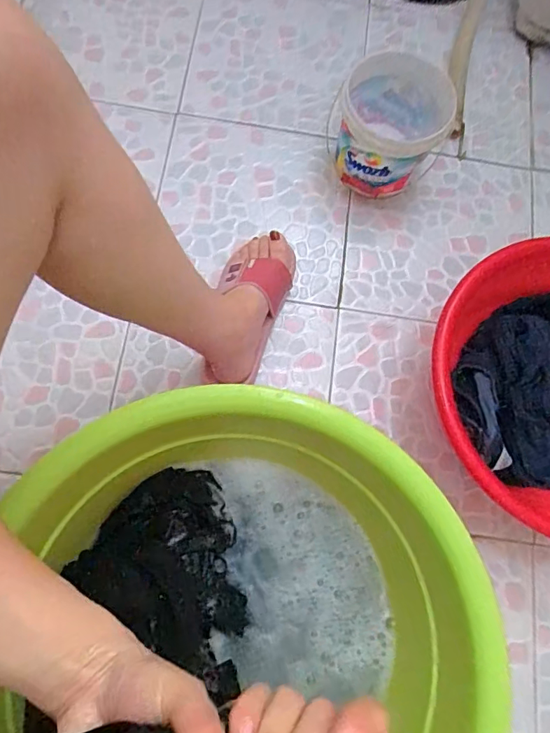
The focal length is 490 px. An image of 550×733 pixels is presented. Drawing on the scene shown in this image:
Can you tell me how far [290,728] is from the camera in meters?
0.235

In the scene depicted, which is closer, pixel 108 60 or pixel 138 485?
pixel 138 485

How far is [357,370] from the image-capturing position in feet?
2.286

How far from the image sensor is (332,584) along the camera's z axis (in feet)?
1.858

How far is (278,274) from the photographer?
672 millimetres

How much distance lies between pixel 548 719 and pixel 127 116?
1017mm

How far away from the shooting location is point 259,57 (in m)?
0.826

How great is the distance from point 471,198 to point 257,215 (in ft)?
1.113

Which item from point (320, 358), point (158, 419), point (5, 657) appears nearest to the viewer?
point (5, 657)

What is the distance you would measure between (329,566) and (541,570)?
28.9 cm

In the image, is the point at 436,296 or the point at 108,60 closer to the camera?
the point at 436,296

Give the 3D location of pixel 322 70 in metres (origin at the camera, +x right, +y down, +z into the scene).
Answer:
(0.079, -0.491, 0.804)

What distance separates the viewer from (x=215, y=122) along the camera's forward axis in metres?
0.788

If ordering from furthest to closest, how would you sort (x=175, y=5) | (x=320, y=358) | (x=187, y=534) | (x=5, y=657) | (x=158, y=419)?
(x=175, y=5) > (x=320, y=358) > (x=187, y=534) > (x=158, y=419) > (x=5, y=657)

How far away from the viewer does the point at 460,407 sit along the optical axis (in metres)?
0.614

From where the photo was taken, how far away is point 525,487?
0.585m

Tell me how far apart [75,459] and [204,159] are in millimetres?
527

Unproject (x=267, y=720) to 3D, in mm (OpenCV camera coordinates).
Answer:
(-4, 175, 240)

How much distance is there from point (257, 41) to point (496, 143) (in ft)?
1.432

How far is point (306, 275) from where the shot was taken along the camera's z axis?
2.374 ft

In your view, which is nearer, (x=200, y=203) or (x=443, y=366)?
(x=443, y=366)

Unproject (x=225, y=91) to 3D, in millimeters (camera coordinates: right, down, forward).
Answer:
(-82, -457, 808)

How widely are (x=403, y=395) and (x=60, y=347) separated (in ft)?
1.592
